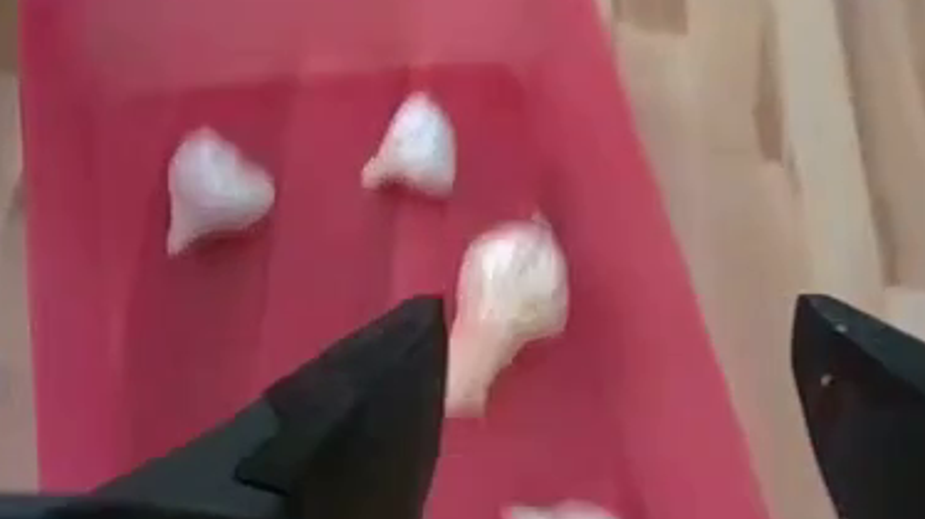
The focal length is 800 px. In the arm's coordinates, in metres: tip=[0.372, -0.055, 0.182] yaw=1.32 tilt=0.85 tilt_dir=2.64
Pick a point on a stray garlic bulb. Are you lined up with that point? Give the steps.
Stray garlic bulb: at (416, 156)
Going straight down, the gripper lands at: (441, 499)
Error right in the image ≈ -0.019 m
Error up in the image ≈ 0.120 m
Image right, in the arm's axes = (cos(yaw), sin(yaw)) = (cos(1.32), sin(1.32)) = (0.248, 0.969)
Image up, in the arm's axes = (-sin(yaw), cos(yaw)) = (-0.969, 0.248)
Move = error right × image right + error up × image up = -0.019 × (0.248, 0.969) + 0.120 × (-0.969, 0.248) = (-0.121, 0.011) m
Goal = tip + move = (0.372, -0.055) + (-0.121, 0.011) = (0.251, -0.044) m
Length of the move = √((-0.121)² + 0.011²) = 0.121 m
Lined up (within 0.02 m)? 0.121 ≥ 0.02, so no
